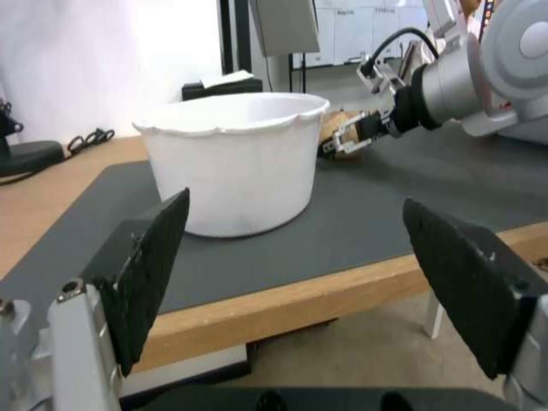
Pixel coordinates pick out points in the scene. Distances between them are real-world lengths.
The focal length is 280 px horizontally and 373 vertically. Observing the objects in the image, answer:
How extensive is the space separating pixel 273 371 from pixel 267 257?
97.7cm

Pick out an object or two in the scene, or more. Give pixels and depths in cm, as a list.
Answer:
- white bowl [240, 165]: 27.5 cm

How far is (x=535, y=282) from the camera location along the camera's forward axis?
0.253 feet

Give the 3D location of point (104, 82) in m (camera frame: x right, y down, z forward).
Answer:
(-0.459, -0.253, 0.746)

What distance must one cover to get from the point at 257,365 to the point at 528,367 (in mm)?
1198

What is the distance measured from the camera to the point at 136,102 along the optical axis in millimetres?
777

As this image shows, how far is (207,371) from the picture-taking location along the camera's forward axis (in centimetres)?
109.7

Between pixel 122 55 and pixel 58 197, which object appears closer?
pixel 58 197

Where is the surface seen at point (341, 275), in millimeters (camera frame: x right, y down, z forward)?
(65, 49, 263)

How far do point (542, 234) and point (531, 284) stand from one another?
30.9cm

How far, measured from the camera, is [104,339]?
0.251 ft

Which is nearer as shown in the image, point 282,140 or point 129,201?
point 282,140

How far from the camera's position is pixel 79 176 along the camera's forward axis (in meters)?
0.521

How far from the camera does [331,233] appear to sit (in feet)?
1.033

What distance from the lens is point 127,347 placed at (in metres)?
0.086

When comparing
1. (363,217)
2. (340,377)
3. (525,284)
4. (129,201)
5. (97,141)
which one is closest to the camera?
(525,284)

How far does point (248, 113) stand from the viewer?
1.477 ft

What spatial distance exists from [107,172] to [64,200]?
0.104 meters
